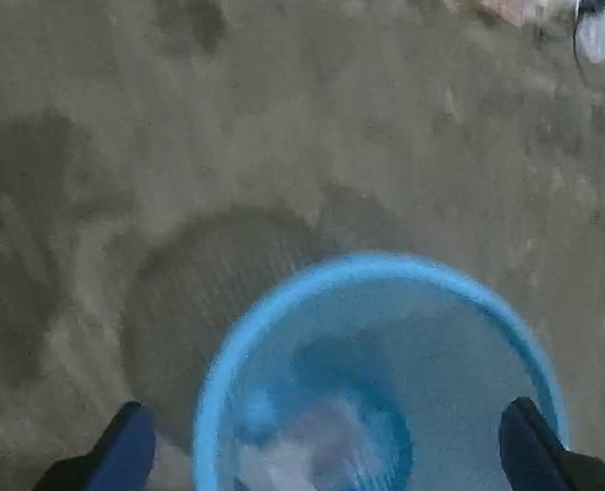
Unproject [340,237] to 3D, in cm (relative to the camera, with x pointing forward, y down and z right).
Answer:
(58.4, -0.9, 4.2)

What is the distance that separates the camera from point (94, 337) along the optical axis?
48.3cm

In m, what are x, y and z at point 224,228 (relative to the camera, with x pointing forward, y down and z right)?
(0.557, -0.018, -0.082)

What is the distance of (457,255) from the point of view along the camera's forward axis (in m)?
0.61

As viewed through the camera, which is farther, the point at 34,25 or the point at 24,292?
the point at 34,25

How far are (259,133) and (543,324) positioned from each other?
41.3cm

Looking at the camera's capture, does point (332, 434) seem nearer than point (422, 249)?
Yes

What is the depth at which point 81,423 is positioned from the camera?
449 mm

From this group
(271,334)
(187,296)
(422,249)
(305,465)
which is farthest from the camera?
(422,249)

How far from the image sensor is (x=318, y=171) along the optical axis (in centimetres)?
61.1

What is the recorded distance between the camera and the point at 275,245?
56.2 cm

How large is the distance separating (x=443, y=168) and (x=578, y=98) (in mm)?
351

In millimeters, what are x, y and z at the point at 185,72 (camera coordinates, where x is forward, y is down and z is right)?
(627, -215, -146)

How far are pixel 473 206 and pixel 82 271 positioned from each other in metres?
0.46

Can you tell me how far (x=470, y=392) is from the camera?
0.40 meters

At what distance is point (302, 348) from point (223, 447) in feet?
0.45

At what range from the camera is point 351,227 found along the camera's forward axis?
1.940 feet

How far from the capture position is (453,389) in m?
0.42

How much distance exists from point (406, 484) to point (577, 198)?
1.592 ft

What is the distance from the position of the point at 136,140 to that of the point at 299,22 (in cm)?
29.4

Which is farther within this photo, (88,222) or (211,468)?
(88,222)

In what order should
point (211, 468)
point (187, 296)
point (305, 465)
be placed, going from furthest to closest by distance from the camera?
point (187, 296)
point (305, 465)
point (211, 468)

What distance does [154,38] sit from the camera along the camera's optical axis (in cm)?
63.9
